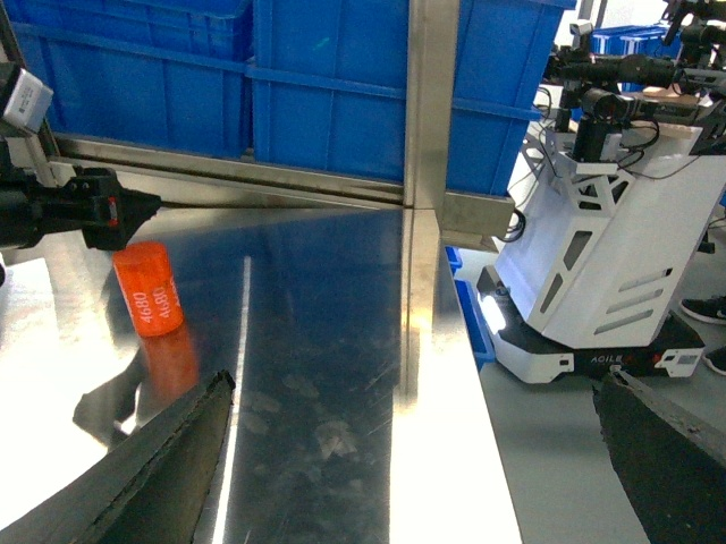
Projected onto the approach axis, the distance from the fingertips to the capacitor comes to 28.3 cm.
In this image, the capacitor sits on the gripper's left.
